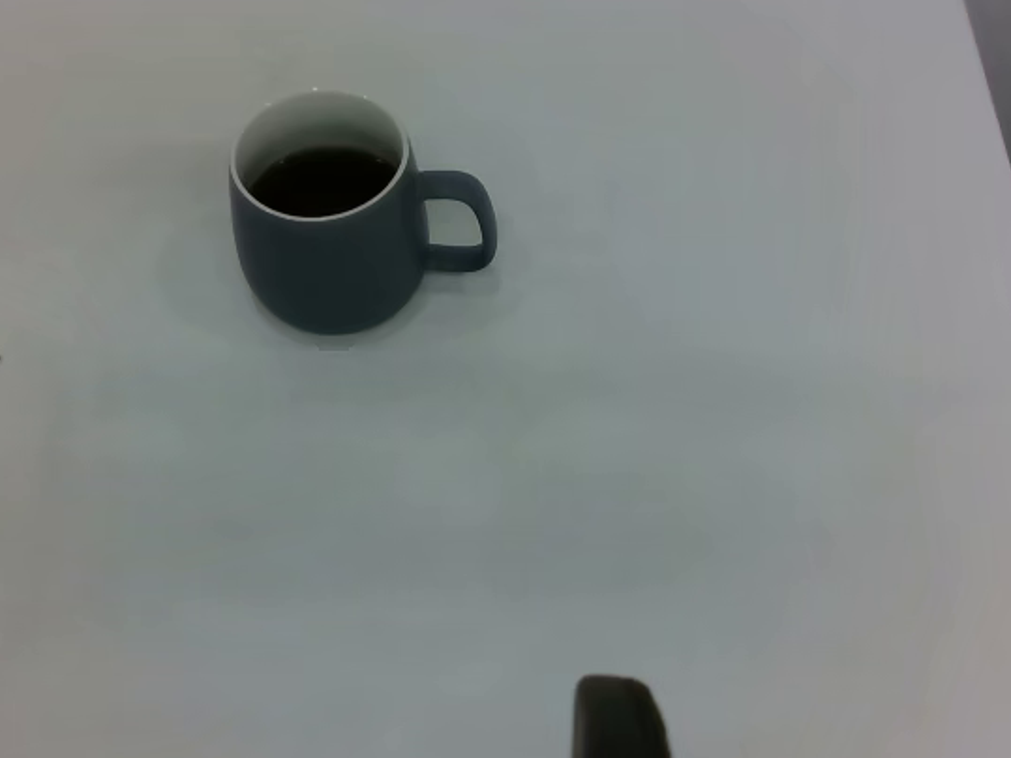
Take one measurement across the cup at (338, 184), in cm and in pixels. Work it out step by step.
Actual size ≈ 11.1 cm
Edge pixels: (291, 98), (404, 305)
Size in pixels = √((404 - 291)² + (305 - 98)²) = 236 px
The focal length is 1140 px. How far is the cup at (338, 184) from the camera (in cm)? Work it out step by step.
Depth = focal length × actual size / size in pixels = 1140 × 11.1 / 236 = 53.6 cm
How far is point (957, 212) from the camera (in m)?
0.595
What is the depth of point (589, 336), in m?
0.559
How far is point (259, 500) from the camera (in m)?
0.517
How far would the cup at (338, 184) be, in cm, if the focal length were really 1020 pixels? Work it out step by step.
Depth = focal length × actual size / size in pixels = 1020 × 11.1 / 236 = 48.0 cm
